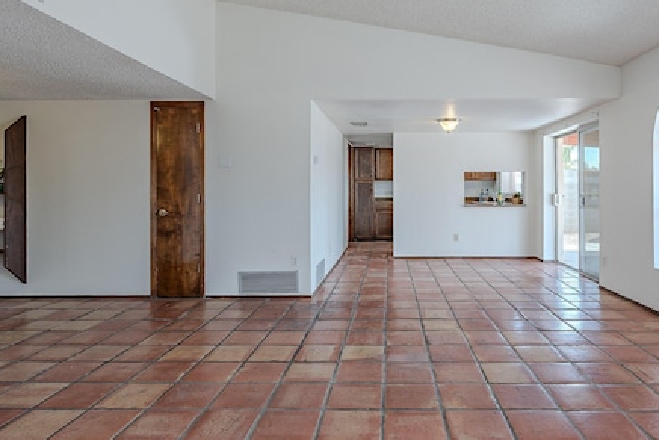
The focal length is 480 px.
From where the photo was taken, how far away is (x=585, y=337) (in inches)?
145

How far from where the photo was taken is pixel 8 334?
14.3ft

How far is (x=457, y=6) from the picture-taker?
13.4ft

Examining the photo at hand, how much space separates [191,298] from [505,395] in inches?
148

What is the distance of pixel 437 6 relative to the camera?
4.15 metres

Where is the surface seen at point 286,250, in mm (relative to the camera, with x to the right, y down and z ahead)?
(-450, 318, 5391)

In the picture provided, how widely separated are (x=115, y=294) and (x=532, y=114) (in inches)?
213

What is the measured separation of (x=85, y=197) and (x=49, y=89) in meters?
1.22

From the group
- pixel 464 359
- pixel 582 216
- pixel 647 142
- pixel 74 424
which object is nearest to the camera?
pixel 74 424

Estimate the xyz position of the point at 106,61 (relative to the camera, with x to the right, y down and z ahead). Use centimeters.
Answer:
(-167, -121, 376)

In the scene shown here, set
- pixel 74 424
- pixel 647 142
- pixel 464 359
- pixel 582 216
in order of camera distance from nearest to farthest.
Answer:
pixel 74 424 < pixel 464 359 < pixel 647 142 < pixel 582 216

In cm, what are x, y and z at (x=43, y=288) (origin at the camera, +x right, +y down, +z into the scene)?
(-314, 73, 581)

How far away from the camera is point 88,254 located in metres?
5.72

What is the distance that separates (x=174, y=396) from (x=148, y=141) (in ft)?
11.0

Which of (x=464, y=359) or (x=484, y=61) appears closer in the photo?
(x=464, y=359)

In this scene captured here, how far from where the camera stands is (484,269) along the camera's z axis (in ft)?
22.5

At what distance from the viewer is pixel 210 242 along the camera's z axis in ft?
18.0

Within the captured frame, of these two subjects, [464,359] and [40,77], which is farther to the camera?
[40,77]

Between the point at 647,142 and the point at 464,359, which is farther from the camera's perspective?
the point at 647,142

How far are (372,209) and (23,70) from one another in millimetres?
7525

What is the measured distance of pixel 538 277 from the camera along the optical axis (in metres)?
6.18

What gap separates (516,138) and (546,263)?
215 centimetres

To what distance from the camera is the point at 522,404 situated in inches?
103
